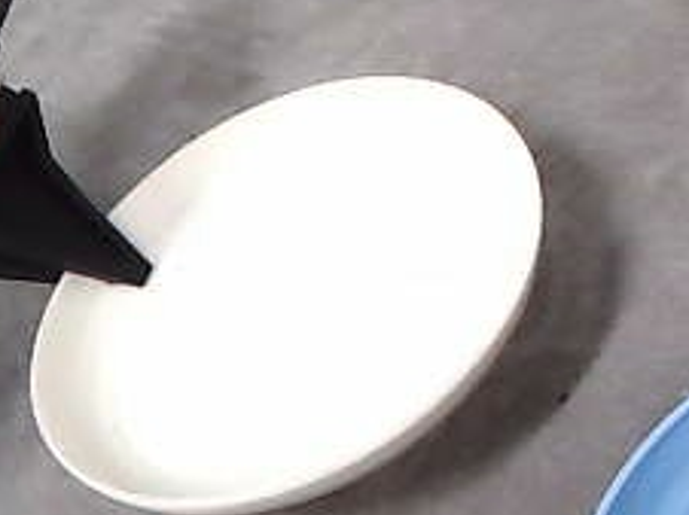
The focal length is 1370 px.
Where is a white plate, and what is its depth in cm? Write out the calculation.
Location: (339, 245)
Endpoints: (91, 485), (496, 109)
Size in the image = sqrt((496 - 91)^2 + (485 - 109)^2) = 553 px
Physical size ≈ 18.8 cm
Distance = focal length * physical size / size in the image = 1370 * 18.8 / 553 = 46.6 cm
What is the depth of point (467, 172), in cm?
47.8
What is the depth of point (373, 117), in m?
0.516
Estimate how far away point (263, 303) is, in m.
0.514
